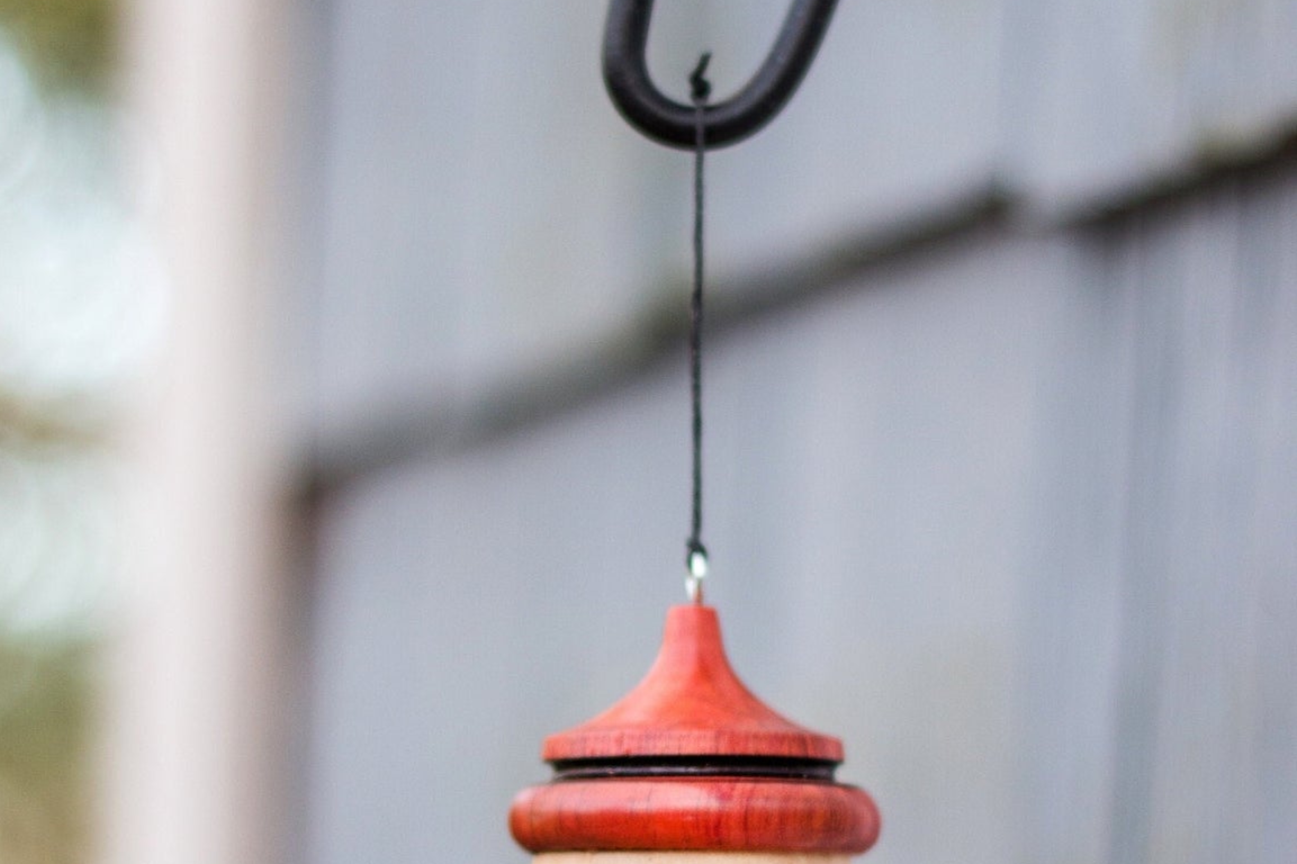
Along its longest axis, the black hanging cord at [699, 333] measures 9.5 centimetres.
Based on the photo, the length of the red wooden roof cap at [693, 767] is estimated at 5.6 centimetres.
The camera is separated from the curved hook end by 58.8 centimetres.
